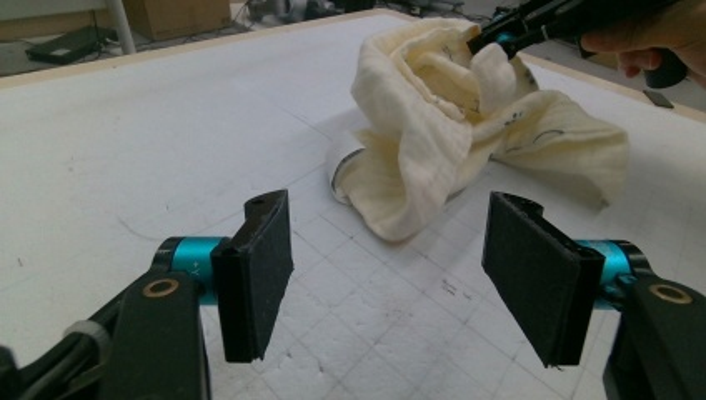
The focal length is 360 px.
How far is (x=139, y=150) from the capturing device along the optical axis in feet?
0.780

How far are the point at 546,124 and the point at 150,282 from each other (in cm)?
25.8

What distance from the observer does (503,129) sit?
0.247 metres

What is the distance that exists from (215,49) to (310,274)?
0.308 m

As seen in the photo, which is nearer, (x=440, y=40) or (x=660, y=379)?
(x=660, y=379)

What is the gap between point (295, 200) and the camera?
0.711 feet

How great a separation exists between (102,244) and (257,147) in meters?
0.112

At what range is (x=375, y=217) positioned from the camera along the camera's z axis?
8.12 inches

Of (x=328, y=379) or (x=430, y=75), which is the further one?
(x=430, y=75)

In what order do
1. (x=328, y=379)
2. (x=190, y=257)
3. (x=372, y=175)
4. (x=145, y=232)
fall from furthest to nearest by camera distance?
(x=372, y=175) → (x=145, y=232) → (x=328, y=379) → (x=190, y=257)

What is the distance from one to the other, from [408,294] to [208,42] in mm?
364

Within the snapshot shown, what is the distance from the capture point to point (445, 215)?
220 millimetres

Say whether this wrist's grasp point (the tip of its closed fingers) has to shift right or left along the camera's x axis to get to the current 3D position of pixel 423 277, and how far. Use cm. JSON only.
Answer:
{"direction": "right", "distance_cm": 2.6}

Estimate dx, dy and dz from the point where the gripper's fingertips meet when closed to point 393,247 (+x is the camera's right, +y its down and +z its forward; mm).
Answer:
(12, 18, 83)

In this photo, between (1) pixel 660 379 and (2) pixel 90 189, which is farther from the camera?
(2) pixel 90 189

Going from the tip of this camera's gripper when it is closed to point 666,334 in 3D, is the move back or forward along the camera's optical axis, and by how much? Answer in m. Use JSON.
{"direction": "back", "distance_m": 0.061}

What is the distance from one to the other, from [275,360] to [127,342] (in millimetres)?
99

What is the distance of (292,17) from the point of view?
228.1cm

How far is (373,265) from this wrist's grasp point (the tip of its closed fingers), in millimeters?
77

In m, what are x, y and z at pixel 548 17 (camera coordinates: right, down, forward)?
(0.125, -0.117, 0.229)

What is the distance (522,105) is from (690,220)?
0.137 meters

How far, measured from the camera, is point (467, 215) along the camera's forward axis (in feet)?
0.729

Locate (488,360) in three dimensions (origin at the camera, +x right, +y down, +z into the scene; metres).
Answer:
(0.058, 0.069, 0.154)

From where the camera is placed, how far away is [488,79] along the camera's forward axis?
228 mm

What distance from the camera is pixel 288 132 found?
0.273 m

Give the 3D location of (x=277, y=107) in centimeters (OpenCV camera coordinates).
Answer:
(-6.3, -7.7, 30.0)

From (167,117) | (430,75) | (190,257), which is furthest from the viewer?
(167,117)
